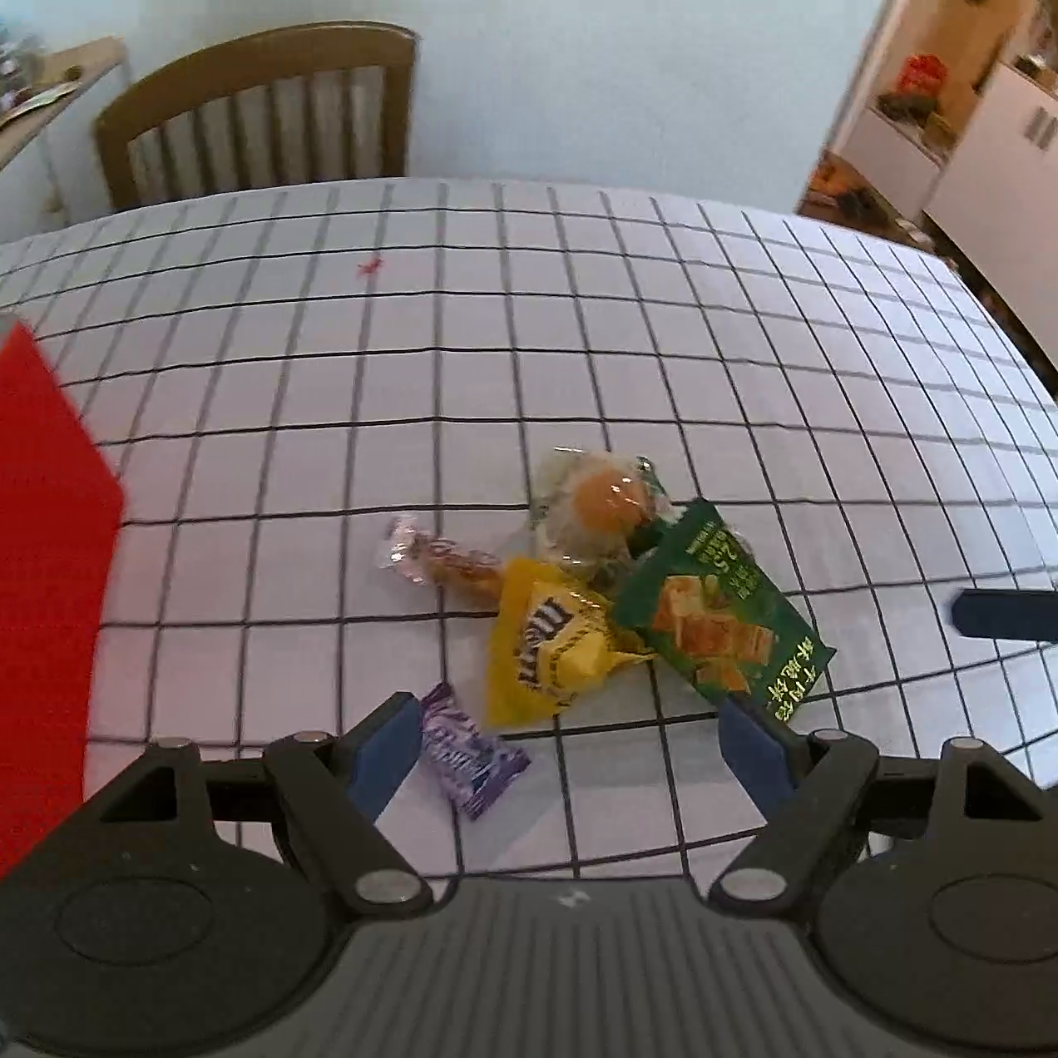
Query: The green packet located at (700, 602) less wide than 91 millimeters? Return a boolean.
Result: True
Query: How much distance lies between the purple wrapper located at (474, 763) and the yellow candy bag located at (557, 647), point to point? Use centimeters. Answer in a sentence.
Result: The vector from the purple wrapper located at (474, 763) to the yellow candy bag located at (557, 647) has a length of 4.8 centimeters.
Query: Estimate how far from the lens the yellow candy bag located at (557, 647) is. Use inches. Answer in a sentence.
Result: The depth of the yellow candy bag located at (557, 647) is 7.4 inches.
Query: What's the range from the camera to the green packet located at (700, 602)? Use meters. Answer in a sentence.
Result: From the lens, the green packet located at (700, 602) is about 0.201 meters away.
